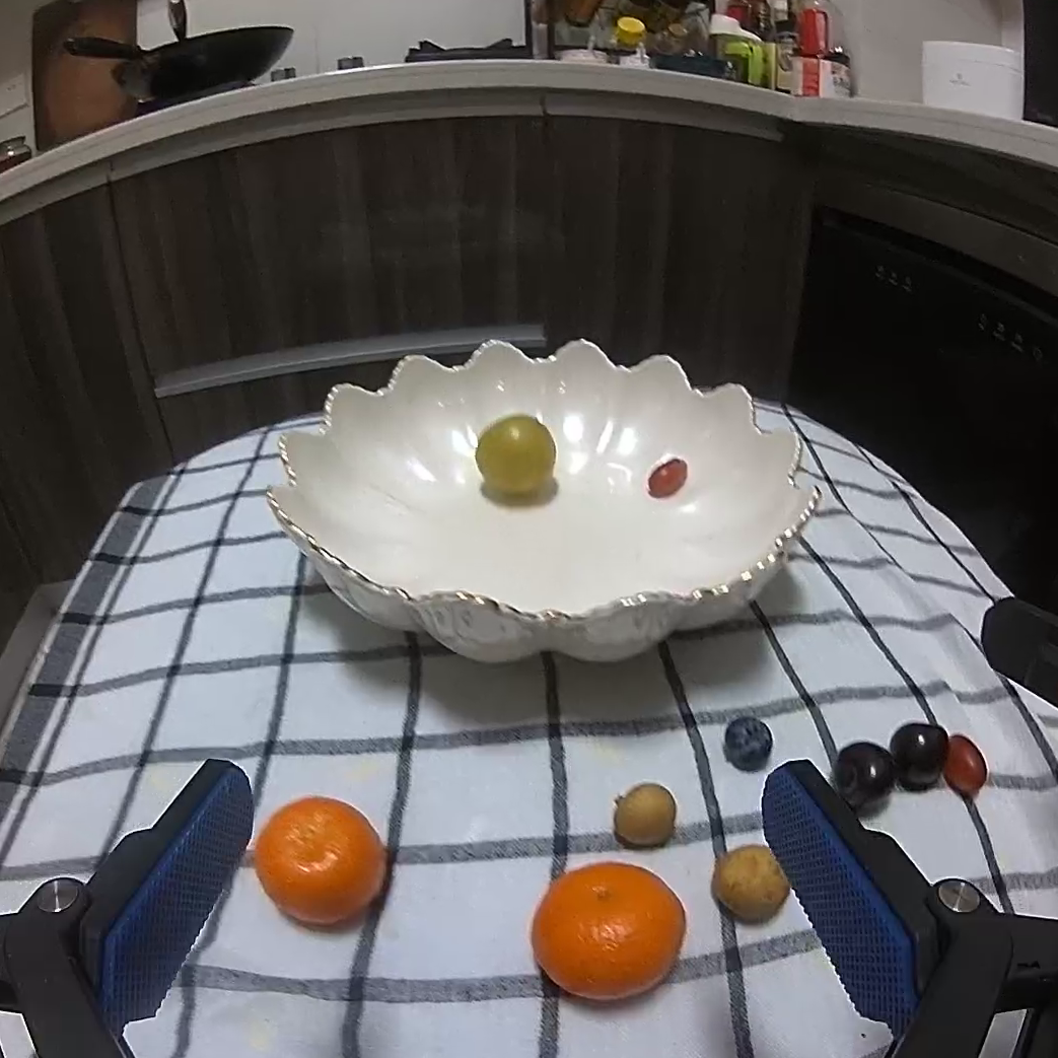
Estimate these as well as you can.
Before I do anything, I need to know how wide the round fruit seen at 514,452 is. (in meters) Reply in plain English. The breadth of the round fruit seen at 514,452 is about 0.047 m.
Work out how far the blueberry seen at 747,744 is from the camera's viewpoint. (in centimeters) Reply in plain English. The range from the camera to the blueberry seen at 747,744 is 23.3 cm.
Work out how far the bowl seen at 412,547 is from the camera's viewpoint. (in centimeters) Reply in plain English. The bowl seen at 412,547 sits 34.9 cm from the camera.
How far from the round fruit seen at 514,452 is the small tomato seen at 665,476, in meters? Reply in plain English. Measured point to point, the small tomato seen at 665,476 and the round fruit seen at 514,452 are 0.095 m apart.
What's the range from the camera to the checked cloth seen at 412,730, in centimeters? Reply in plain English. From where the picture was taken, the checked cloth seen at 412,730 is about 26.0 cm away.
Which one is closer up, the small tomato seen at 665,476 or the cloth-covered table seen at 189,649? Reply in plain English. Of the small tomato seen at 665,476 and the cloth-covered table seen at 189,649, the lower depth value goes to the cloth-covered table.
